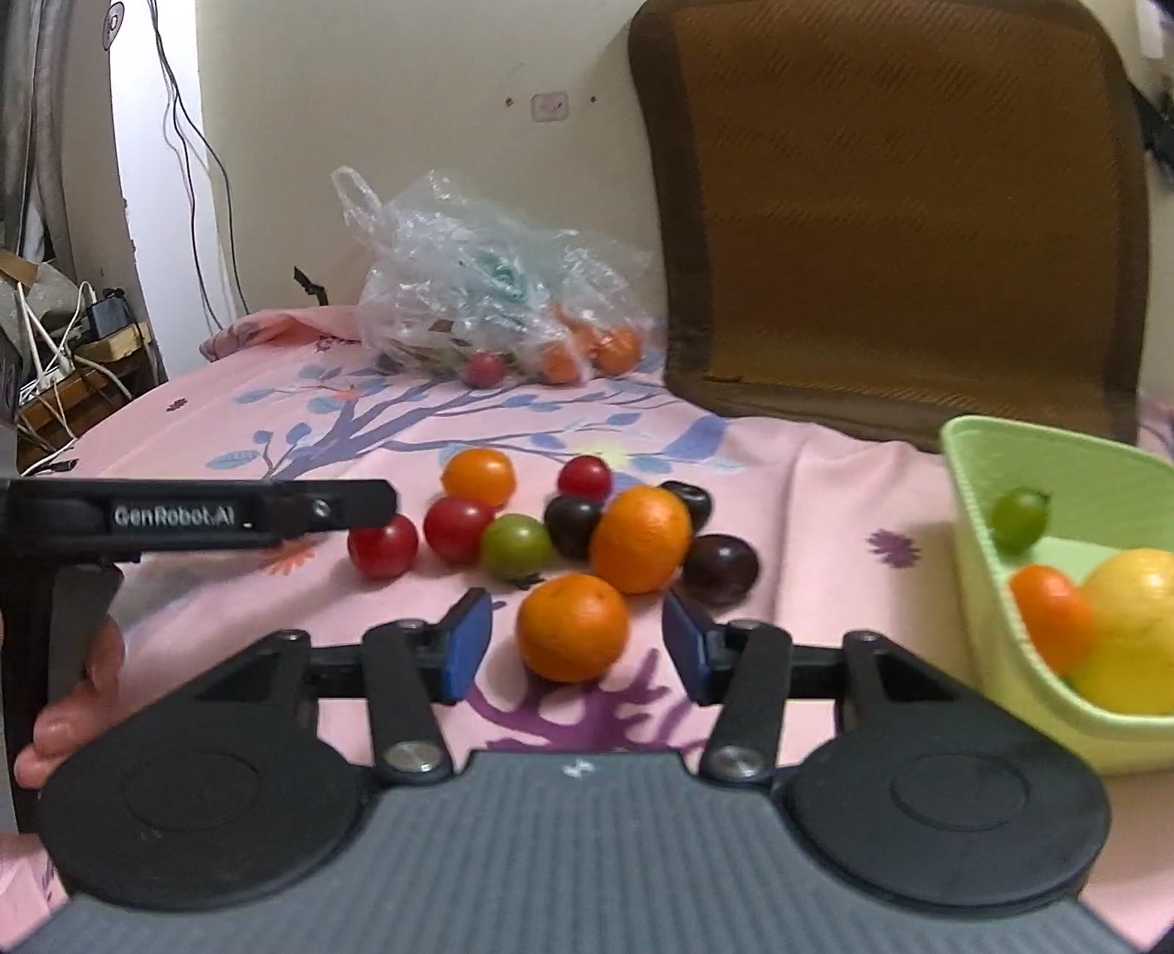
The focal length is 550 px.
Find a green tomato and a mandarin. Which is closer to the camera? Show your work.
Green tomato: at (516, 545), depth ≈ 20.2 cm
Mandarin: at (571, 626), depth ≈ 15.7 cm
Depths: 15.7 < 20.2
Closer: mandarin
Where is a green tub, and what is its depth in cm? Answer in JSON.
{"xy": [974, 468], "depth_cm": 20.2}
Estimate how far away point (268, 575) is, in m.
0.22
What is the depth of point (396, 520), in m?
0.21
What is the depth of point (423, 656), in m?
0.09
